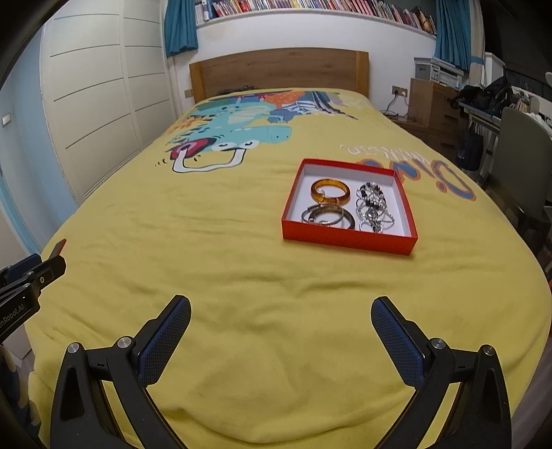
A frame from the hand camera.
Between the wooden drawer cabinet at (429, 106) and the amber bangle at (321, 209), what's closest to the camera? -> The amber bangle.
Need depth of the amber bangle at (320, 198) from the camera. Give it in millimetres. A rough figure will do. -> 379 mm.
